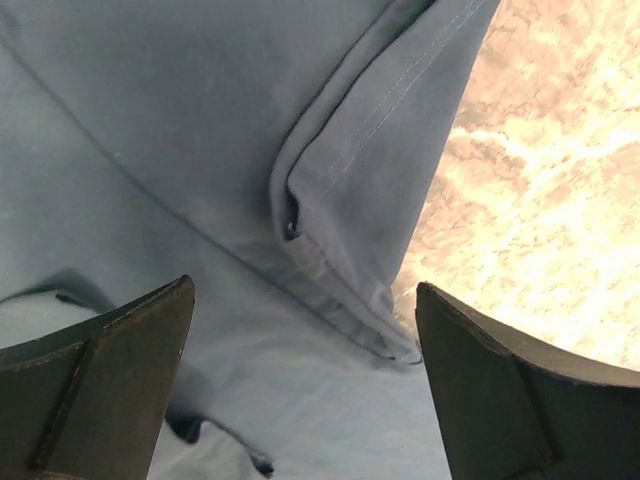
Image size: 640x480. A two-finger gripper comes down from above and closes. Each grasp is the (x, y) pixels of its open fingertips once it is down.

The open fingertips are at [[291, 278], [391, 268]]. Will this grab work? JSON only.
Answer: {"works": false, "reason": "slips"}

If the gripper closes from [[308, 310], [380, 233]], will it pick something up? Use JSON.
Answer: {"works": true}

